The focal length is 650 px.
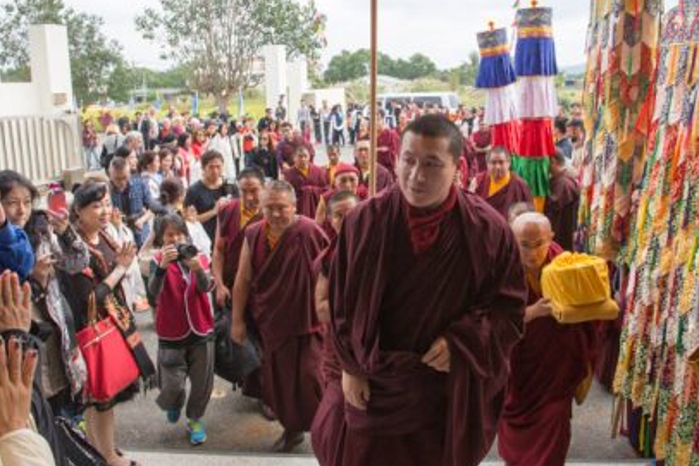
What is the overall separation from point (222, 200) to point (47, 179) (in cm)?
1081

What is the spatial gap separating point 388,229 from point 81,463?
1.39 meters

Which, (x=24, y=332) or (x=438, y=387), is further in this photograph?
(x=438, y=387)

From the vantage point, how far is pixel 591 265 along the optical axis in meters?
3.23

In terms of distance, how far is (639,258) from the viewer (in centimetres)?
382

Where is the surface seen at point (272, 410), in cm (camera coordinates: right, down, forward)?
(-52, 121, 456)

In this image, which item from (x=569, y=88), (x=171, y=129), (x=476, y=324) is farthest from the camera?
(x=569, y=88)

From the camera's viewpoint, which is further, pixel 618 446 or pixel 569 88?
pixel 569 88

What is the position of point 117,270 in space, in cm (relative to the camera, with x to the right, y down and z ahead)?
(-130, 20, 369)

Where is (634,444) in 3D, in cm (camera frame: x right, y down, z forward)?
(182, 134, 420)

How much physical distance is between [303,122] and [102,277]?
66.5 ft

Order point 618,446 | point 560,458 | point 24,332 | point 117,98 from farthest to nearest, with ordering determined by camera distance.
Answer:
point 117,98 → point 618,446 → point 560,458 → point 24,332

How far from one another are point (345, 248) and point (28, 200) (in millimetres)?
1739

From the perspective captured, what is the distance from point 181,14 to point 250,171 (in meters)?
24.3

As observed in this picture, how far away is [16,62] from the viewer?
26.8 m

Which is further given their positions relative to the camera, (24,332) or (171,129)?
(171,129)

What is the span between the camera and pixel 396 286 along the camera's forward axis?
2.68 meters

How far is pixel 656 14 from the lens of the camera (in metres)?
4.98

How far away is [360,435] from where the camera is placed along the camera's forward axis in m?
2.75

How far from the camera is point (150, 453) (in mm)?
4234

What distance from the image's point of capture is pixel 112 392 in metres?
3.57

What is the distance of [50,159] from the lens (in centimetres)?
1503

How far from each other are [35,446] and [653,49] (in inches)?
199
